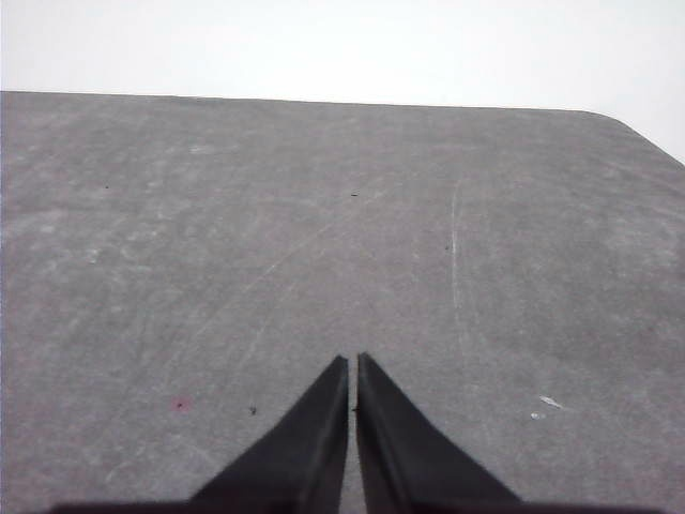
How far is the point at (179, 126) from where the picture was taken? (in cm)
It's 58.4 centimetres away.
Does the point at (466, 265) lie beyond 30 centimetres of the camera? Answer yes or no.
yes
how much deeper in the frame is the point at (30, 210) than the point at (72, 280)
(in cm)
Around 7.4 centimetres deeper.
